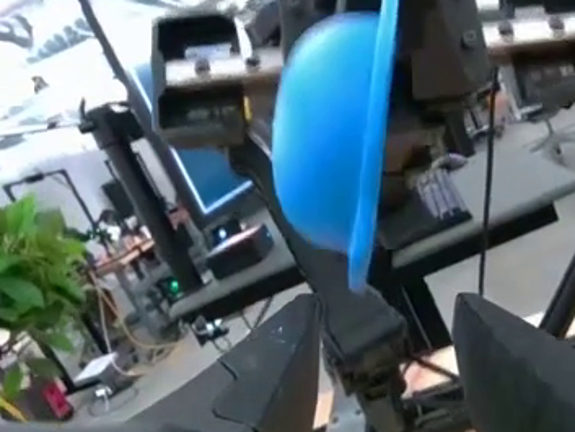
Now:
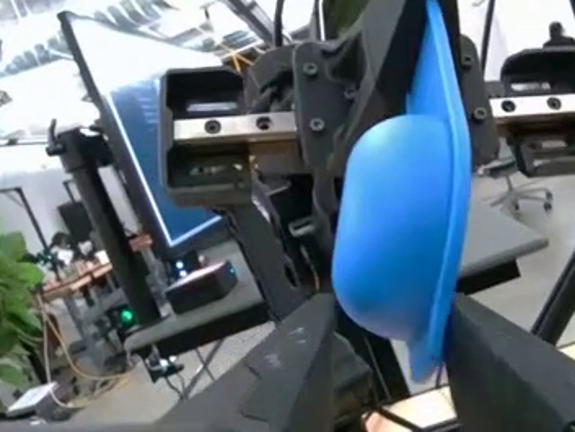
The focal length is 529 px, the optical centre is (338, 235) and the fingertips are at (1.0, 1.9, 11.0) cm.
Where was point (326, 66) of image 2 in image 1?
[310, 0]
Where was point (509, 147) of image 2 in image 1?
[511, 77]
